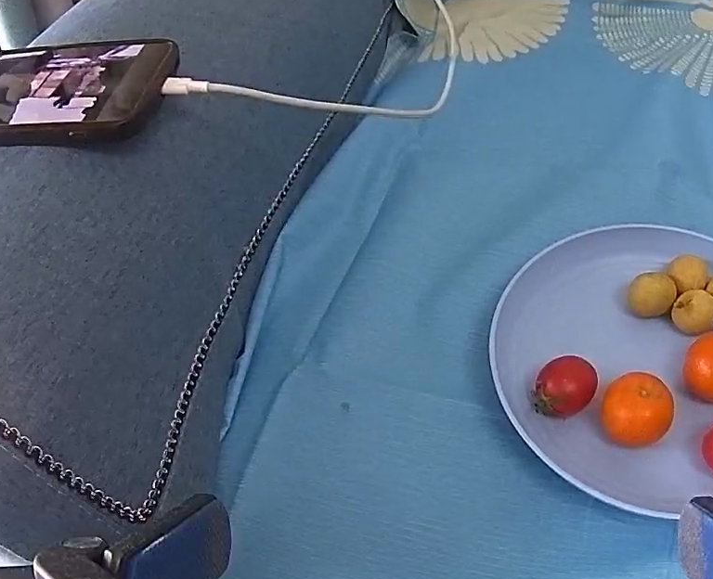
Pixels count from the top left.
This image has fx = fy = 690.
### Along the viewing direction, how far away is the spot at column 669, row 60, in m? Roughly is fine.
About 0.53 metres.

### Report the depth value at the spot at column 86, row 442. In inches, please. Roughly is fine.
About 10 inches.

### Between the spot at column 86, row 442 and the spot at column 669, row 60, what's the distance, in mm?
About 535 millimetres.

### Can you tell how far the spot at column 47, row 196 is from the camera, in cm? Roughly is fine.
About 29 centimetres.

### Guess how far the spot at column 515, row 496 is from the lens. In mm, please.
About 312 millimetres.

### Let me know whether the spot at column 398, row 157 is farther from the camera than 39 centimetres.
Yes.

